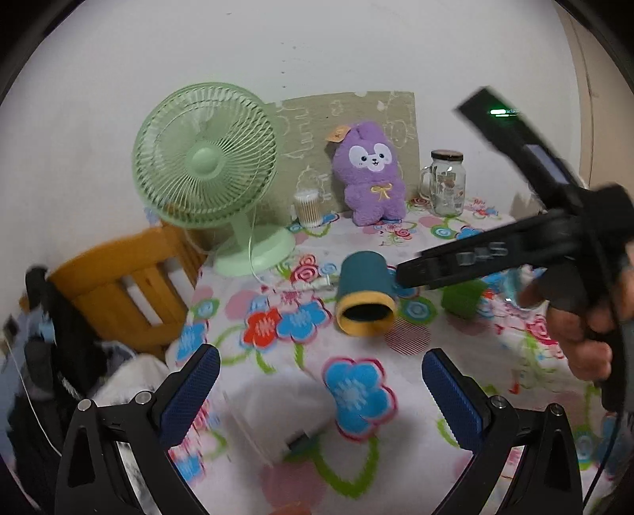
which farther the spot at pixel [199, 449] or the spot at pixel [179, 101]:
The spot at pixel [179, 101].
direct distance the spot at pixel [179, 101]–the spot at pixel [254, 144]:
12.7 centimeters.
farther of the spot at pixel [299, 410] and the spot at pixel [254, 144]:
The spot at pixel [254, 144].
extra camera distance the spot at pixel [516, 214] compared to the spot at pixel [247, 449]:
50.4 centimeters.
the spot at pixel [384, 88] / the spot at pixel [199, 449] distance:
70.0 centimeters.
